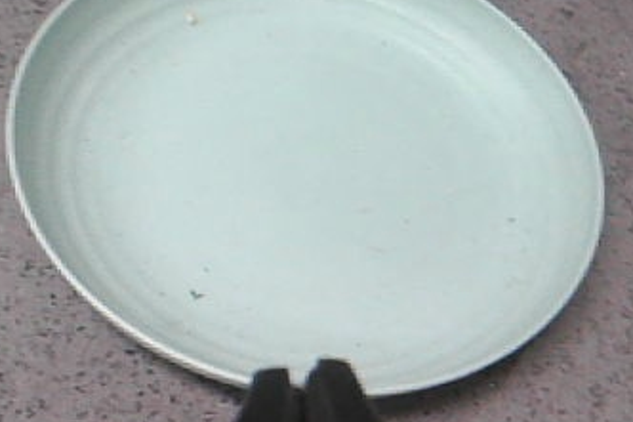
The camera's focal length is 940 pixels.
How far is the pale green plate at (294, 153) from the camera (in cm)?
31.1
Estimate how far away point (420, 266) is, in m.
0.32
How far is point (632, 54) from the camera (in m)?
0.41
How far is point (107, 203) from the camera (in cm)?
31.1
